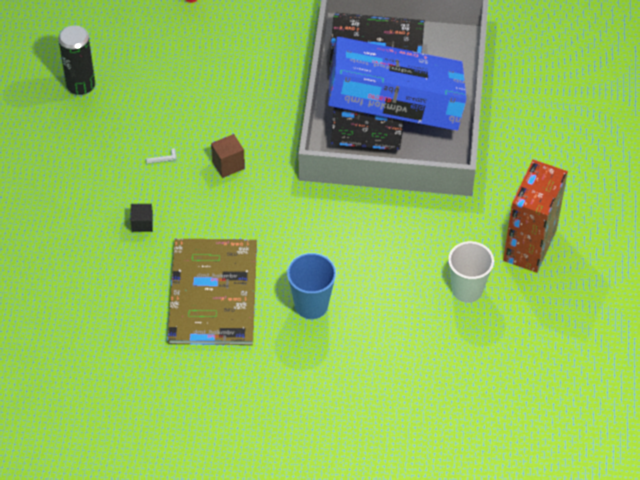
1. The surface at (574, 151) — depth?
Looks like 319 cm.
2. I want to know how far the block located at (141, 217) is from the surface at (465, 195).
About 56 cm, straight-line.
3. What is the true 3D distance from the surface at (574, 151) to the can located at (77, 60)?
I get 88 cm.
4. please estimate depth for the can located at (77, 60)
The camera is 318 cm from the can located at (77, 60).
5. In this photo, does the surface at (454, 86) lie less than 200 cm from the point the shot was taken from?
nope
6. Distance between the surface at (430, 405) and the box located at (397, 83) please
Around 56 cm, point to point.
7. From the camera, how far is the block located at (141, 217)?
Roughly 306 cm from the viewpoint.
